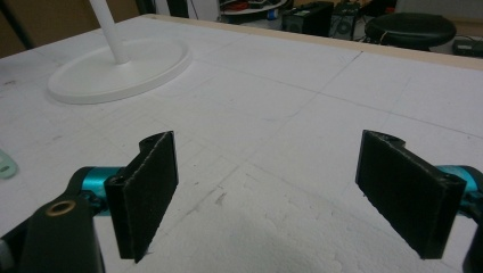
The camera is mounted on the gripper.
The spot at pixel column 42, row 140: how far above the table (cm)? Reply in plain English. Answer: Its height is 0.0 cm.
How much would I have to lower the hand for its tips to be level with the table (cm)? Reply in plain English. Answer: The drop is 6.0 cm.
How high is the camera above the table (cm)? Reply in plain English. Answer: It's 13.8 cm up.
